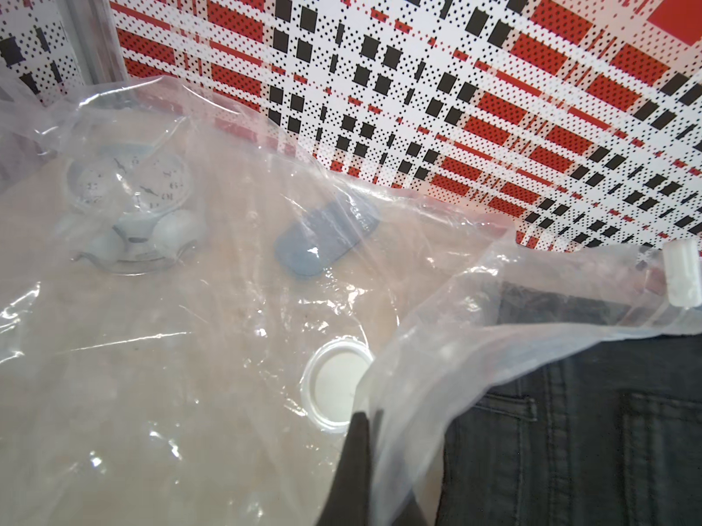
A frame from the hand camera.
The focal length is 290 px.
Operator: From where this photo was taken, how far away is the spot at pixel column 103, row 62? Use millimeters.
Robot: 405 mm
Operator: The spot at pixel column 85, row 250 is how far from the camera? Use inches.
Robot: 10.1 in
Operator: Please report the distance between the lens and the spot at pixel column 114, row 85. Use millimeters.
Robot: 433 mm
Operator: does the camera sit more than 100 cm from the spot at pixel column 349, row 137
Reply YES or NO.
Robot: NO
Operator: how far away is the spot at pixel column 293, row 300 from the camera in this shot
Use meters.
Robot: 0.326 m
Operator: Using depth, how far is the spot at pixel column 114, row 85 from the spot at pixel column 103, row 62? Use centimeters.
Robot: 3.2 cm
